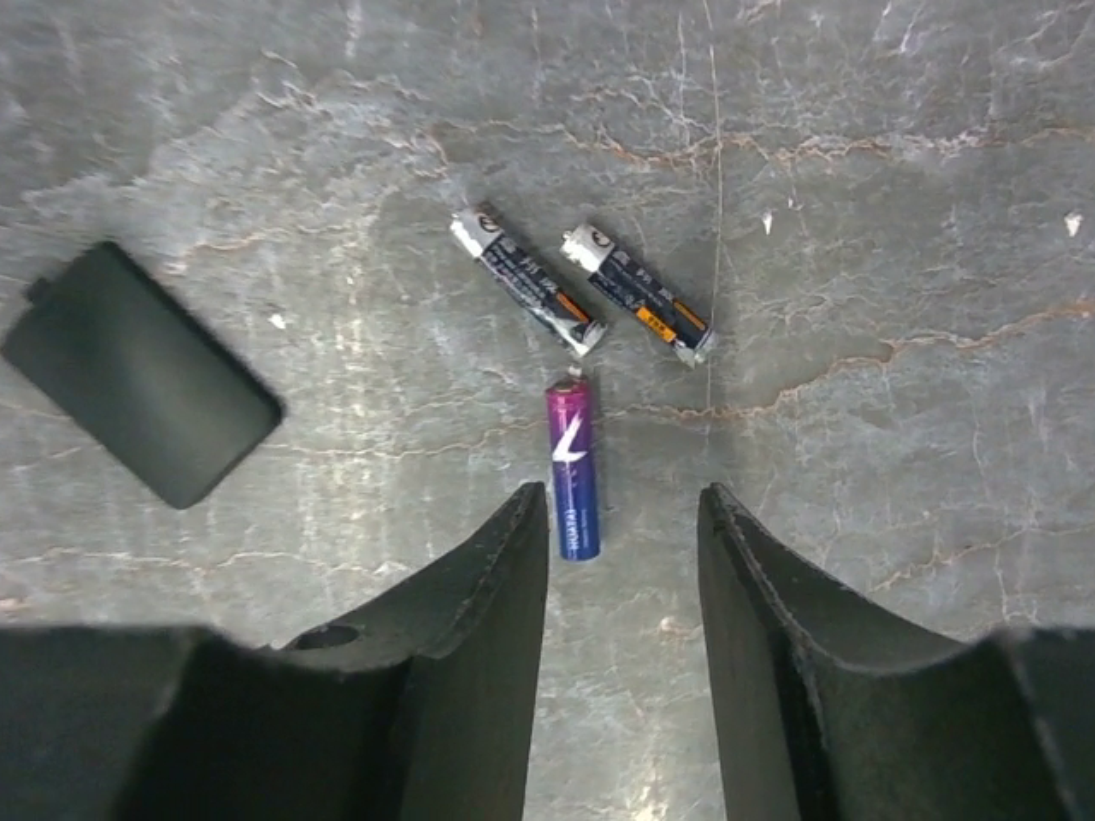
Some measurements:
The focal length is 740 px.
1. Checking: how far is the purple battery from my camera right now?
17.3 cm
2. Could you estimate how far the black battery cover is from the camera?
17.0 cm
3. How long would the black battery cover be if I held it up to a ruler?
6.1 cm
